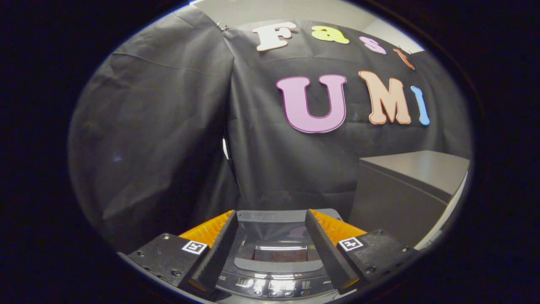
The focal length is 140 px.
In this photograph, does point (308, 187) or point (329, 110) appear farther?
point (308, 187)

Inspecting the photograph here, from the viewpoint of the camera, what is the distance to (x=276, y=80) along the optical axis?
21.59 inches

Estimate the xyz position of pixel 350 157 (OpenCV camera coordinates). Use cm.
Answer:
(34.6, -0.1, 55.6)

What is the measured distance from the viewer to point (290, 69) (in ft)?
1.680

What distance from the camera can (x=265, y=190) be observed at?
25.59 inches

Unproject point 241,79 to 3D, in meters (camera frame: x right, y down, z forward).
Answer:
(-0.153, -0.425, 0.547)

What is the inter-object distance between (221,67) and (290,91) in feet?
1.100

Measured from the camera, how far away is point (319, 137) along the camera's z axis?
572 mm

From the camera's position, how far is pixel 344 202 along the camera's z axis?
60.2 centimetres

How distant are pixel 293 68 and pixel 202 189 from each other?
27.22 inches

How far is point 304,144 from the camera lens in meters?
0.594

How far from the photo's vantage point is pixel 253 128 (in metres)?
0.606

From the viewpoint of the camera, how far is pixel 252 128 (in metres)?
0.602

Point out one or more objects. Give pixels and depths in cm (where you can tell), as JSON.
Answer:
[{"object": "control panel", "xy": [274, 289]}, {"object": "black cloth wall", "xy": [168, 139], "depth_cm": 26.8}, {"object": "washing machine", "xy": [276, 267]}, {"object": "grey cabinet", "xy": [404, 190]}]

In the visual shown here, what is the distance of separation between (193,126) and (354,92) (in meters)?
0.638

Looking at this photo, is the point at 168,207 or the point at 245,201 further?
the point at 245,201

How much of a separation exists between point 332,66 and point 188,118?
2.087 ft

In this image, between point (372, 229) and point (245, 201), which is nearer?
point (372, 229)
